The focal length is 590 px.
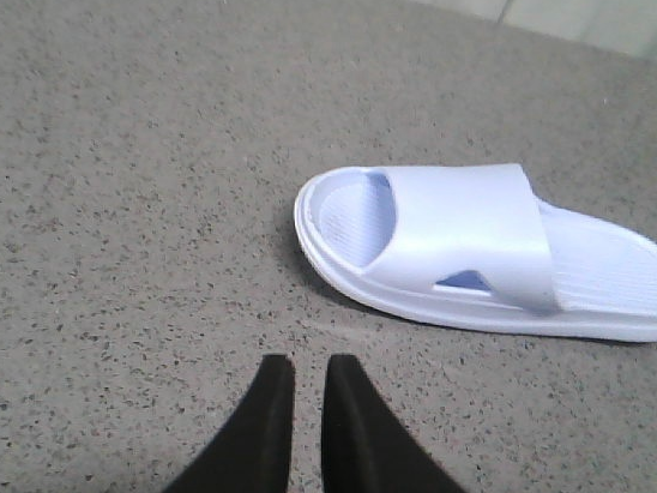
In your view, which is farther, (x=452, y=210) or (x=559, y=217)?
(x=559, y=217)

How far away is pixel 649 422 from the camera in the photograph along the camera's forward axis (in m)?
0.319

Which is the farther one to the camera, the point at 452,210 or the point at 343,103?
the point at 343,103

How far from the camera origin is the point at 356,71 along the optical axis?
0.459 metres

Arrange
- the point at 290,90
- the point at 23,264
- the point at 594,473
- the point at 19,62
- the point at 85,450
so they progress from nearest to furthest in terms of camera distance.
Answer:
the point at 85,450
the point at 23,264
the point at 594,473
the point at 19,62
the point at 290,90

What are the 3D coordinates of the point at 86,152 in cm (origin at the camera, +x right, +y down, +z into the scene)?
(-13.4, -5.2, 32.4)

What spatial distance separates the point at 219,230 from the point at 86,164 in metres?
0.082

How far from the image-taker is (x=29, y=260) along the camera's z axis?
0.272 metres

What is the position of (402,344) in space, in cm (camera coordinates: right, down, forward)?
(3.7, 5.0, 30.4)

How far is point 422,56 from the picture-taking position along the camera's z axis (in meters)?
0.503

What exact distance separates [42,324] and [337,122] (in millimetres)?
234

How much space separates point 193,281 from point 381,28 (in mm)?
326

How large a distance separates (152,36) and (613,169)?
363 mm

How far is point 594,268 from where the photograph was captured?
1.130 feet

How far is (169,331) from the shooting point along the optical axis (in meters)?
0.270

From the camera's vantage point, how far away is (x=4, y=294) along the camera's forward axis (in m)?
0.258

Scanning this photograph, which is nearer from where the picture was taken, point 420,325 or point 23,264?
point 23,264

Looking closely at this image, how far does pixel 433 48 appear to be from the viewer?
0.518 m

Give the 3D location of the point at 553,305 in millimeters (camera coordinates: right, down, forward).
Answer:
(111, 29, 299)

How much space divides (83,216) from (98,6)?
0.654ft

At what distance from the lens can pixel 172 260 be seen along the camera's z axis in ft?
0.969

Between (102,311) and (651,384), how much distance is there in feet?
0.961

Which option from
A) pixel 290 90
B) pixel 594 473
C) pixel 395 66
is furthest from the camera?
pixel 395 66
